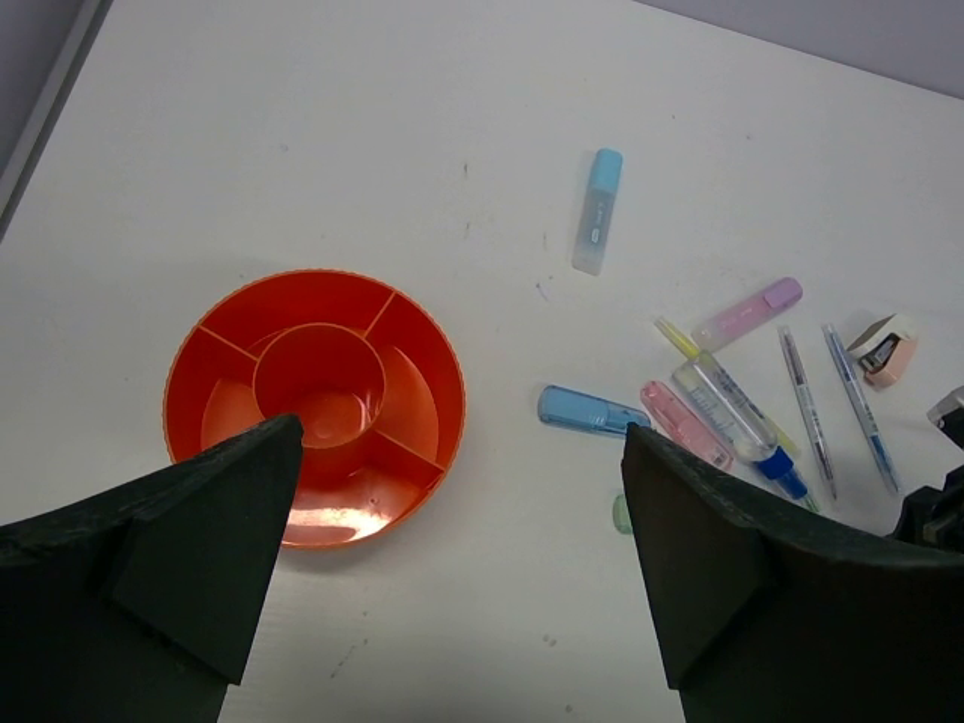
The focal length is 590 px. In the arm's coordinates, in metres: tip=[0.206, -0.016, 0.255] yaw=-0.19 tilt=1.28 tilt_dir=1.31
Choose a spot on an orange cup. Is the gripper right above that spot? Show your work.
Orange cup: pixel (320, 372)
Where the gripper would land: (379, 536)
Error right in the picture ≈ -0.044 m
Error up in the picture ≈ 0.083 m
Picture right, in the arm's axes = (cos(yaw), sin(yaw)) = (cos(-0.19), sin(-0.19)) = (0.982, -0.189)
Picture up, in the arm's axes = (-sin(yaw), cos(yaw)) = (0.189, 0.982)
Move = error right * picture right + error up * picture up = -0.044 * (0.982, -0.189) + 0.083 * (0.189, 0.982) = (-0.028, 0.090) m
New position = tip + move = (0.206, -0.016) + (-0.028, 0.090) = (0.178, 0.074) m
Distance to move = sqrt((-0.028)^2 + 0.090^2) = 0.094 m
Lined up (within 0.02 m)? 0.094 >= 0.02, so no
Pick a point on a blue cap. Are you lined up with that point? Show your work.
Blue cap: pixel (607, 166)
Where the gripper would land: (379, 536)
Error right in the picture ≈ 0.167 m
Error up in the picture ≈ 0.307 m
Picture right, in the arm's axes = (cos(yaw), sin(yaw)) = (cos(-0.19), sin(-0.19)) = (0.982, -0.189)
Picture up, in the arm's axes = (-sin(yaw), cos(yaw)) = (0.189, 0.982)
Move = error right * picture right + error up * picture up = 0.167 * (0.982, -0.189) + 0.307 * (0.189, 0.982) = (0.222, 0.270) m
New position = tip + move = (0.206, -0.016) + (0.222, 0.270) = (0.428, 0.254) m
Distance to move = sqrt(0.222^2 + 0.270^2) = 0.350 m
Lined up (within 0.02 m)? 0.350 >= 0.02, so no
